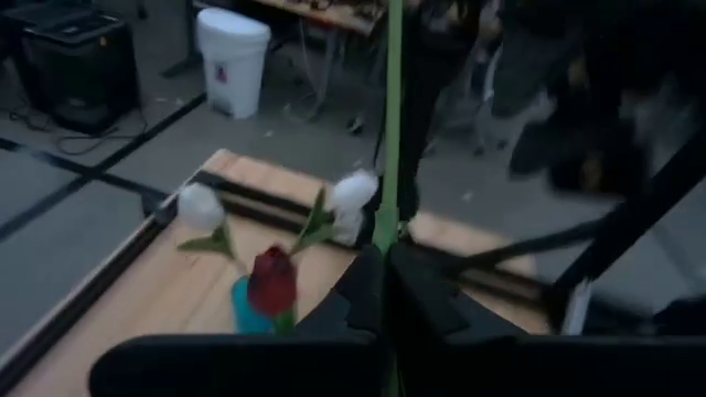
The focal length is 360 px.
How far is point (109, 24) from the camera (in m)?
1.968
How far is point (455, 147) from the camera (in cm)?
297.6
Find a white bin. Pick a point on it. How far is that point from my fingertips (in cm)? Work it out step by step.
Where the fingertips would meet: pixel (388, 264), depth ≈ 11.0 cm
White bin: pixel (233, 55), depth ≈ 225.0 cm
Ahead = object depth - fingertip depth = 225.0 - 11.0 = 214.0 cm
Right of the fingertips ≈ -78.2 cm
Down from the fingertips ≈ -94.5 cm
Total distance = √(ahead² + right² + down²) = √(214.0² + (-78.2)² + (-94.5)²) = 246.7 cm
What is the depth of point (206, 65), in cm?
238.0
